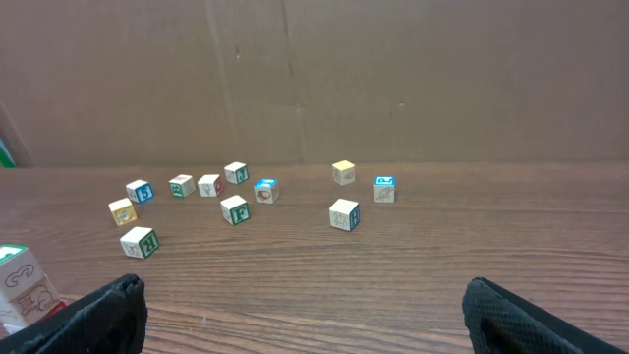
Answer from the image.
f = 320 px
left or right for the top cube @ 344,170 -> Right.
Is the green-faced cube @ 139,241 to the gripper's left or to its right? -> Left.
How far back from the lens is the top cube @ 344,170 (m)? -> Approx. 0.532 m.
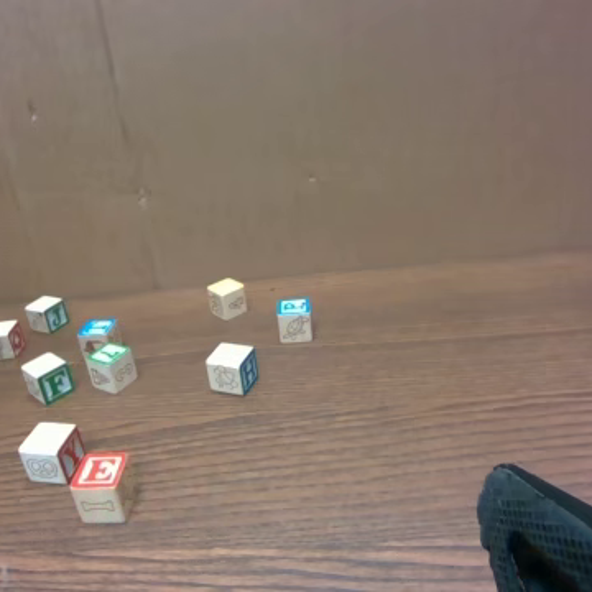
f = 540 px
left or right for the green-faced cube @ 45,370 -> Left.
Is the pale wooden cube @ 53,446 to the gripper's left or to its right? -> Left.
How far back from the lens is the pale wooden cube @ 53,446 (m)? -> Approx. 0.363 m.
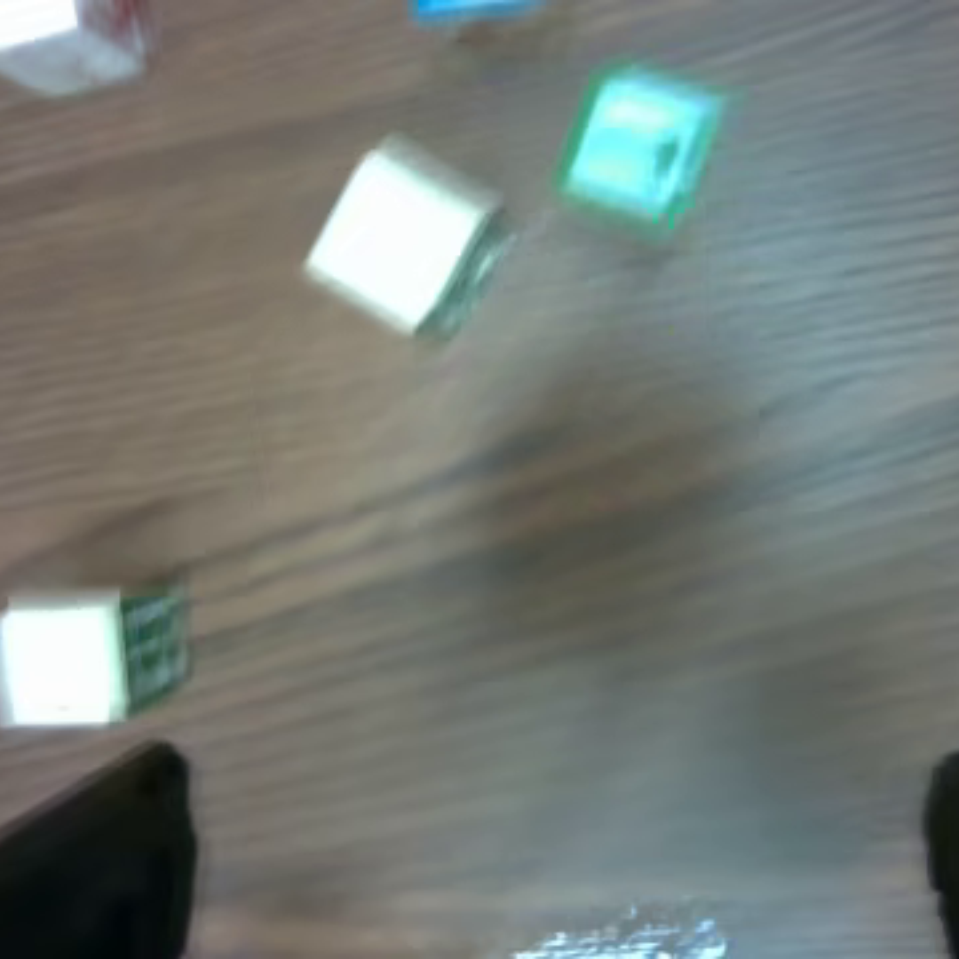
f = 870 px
left or right for the green-faced cube @ 89,648 -> Left.
How far back from the lens is the green-faced cube @ 89,648 (m)? -> Approx. 0.210 m.
